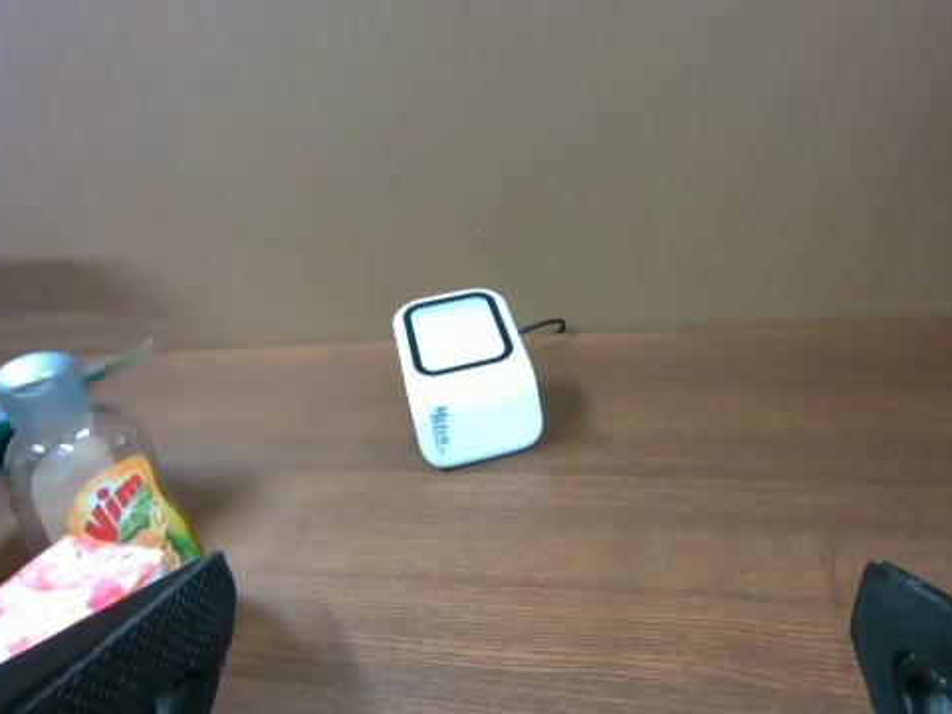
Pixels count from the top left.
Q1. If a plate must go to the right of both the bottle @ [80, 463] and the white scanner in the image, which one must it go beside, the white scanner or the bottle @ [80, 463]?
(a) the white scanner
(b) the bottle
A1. a

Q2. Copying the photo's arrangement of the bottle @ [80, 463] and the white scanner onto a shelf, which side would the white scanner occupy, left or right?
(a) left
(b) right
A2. b

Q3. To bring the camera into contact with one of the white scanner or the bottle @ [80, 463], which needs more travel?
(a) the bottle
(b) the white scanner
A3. b

